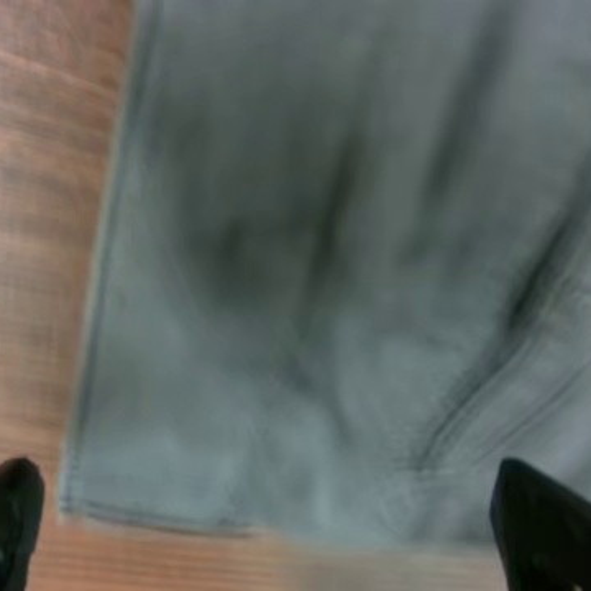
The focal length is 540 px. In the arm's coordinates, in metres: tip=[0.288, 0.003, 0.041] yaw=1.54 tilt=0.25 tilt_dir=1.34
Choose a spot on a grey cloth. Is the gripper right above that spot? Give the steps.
Grey cloth: at (445, 261)
Going straight down, the gripper lands at: (216, 329)
Error right in the image: about 0.065 m
Error up in the image: about 0.012 m
Image right, in the arm's axes = (cos(yaw), sin(yaw)) = (cos(1.54), sin(1.54)) = (0.031, 1.000)
Image up, in the arm's axes = (-sin(yaw), cos(yaw)) = (-1.000, 0.031)
Move = error right * image right + error up * image up = 0.065 * (0.031, 1.000) + 0.012 * (-1.000, 0.031) = (-0.010, 0.065) m
Goal = tip + move = (0.288, 0.003) + (-0.010, 0.065) = (0.278, 0.068) m
Length of the move = sqrt((-0.010)^2 + 0.065^2) = 0.066 m
Lined up (within 0.02 m)? 0.066 >= 0.02, so no
